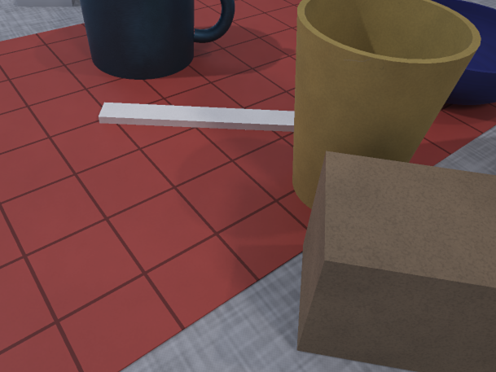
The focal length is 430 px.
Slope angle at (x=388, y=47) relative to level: 83 degrees
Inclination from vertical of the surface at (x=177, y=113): 90 degrees
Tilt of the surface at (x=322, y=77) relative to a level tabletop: 83 degrees
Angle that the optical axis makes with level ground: 44 degrees
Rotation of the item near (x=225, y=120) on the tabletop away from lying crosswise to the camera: 1 degree
